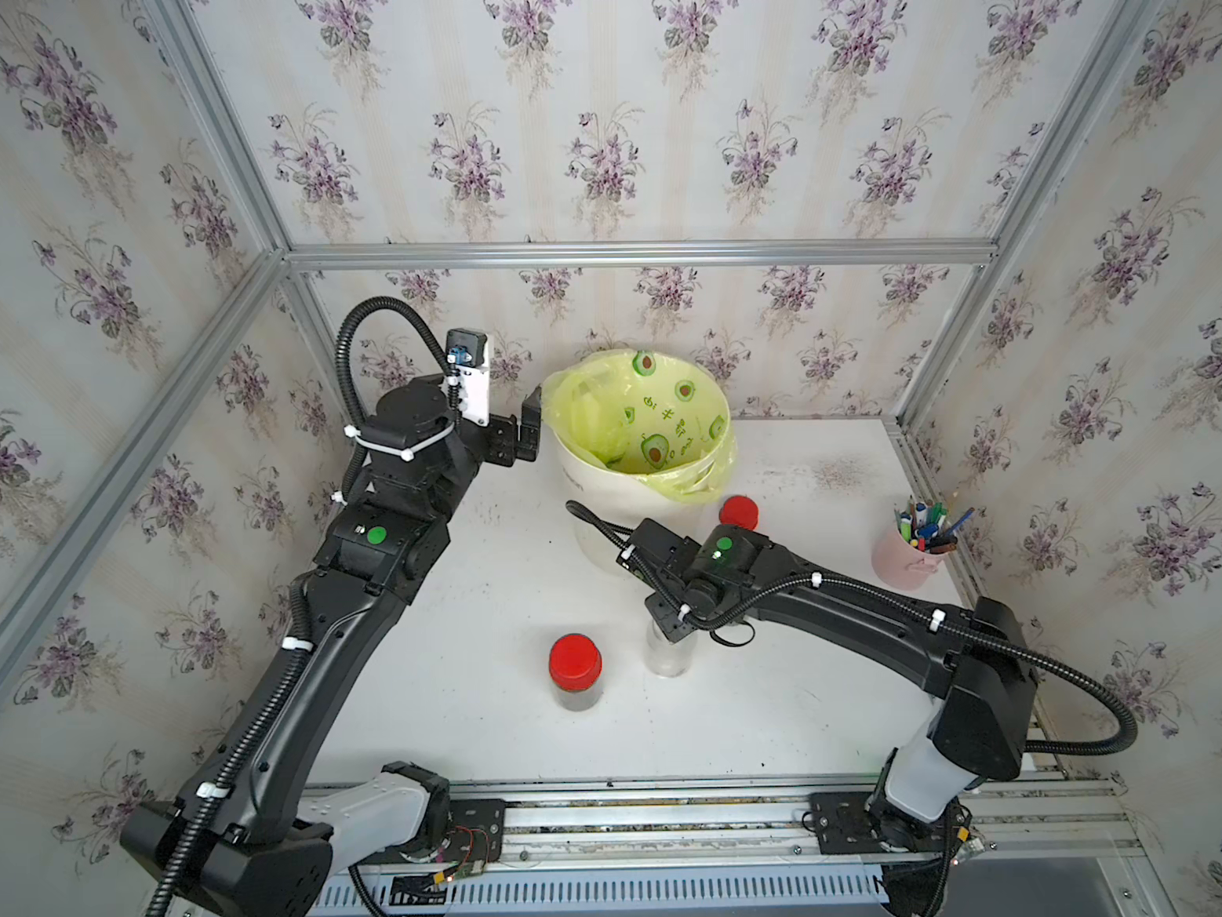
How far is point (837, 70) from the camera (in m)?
0.807
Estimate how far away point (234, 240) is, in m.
0.862
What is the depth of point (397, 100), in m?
0.818
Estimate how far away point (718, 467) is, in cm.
83.4
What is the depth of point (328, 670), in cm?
41.6
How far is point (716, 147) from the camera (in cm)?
88.0
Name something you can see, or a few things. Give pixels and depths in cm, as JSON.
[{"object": "left red lid jar", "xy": [576, 661], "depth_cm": 77.2}, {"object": "green avocado print bag", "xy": [664, 421], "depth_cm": 95.7}, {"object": "aluminium frame bars", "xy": [8, 659], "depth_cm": 50.3}]
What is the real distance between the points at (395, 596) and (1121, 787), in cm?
96.6
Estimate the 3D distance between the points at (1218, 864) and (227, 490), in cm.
136.0
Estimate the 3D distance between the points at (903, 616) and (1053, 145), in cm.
81.1
